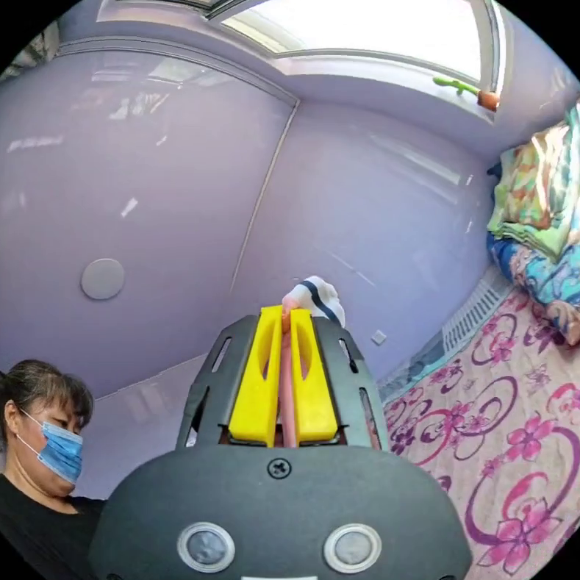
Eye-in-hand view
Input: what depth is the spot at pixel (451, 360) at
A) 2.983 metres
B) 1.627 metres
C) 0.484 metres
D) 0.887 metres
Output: D
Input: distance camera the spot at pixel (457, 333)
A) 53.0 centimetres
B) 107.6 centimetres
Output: B
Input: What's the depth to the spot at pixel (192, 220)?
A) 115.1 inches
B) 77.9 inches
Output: B
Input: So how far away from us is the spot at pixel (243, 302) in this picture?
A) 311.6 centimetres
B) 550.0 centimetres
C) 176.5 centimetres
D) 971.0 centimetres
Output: A
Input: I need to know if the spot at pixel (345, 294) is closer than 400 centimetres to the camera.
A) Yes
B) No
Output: A
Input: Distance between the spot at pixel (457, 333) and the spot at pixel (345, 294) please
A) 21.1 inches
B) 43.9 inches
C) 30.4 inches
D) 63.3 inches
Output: B
